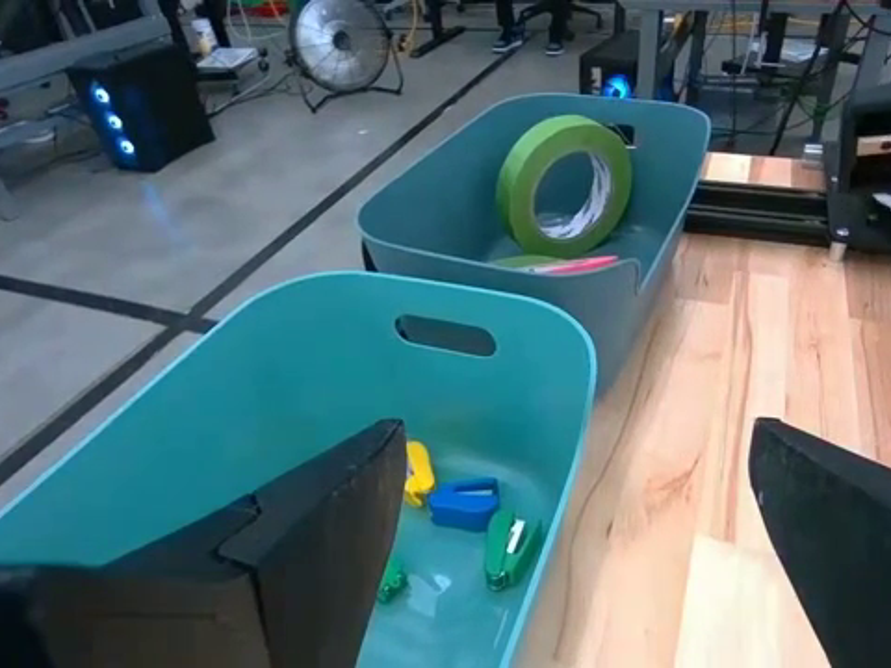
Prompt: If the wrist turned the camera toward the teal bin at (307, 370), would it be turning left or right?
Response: left

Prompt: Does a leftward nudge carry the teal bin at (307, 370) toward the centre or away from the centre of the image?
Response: away from the centre

